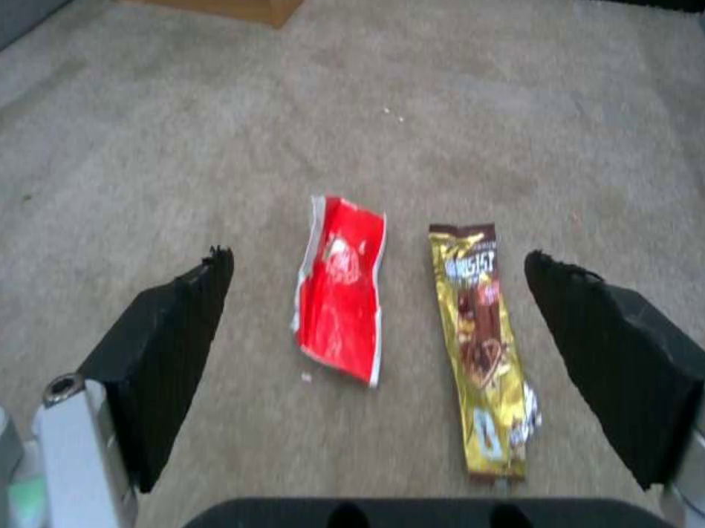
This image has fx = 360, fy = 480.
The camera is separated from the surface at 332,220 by 37.7 centimetres.
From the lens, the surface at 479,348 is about 34.3 centimetres away.
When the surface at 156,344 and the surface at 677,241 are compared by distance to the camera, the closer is the surface at 156,344.
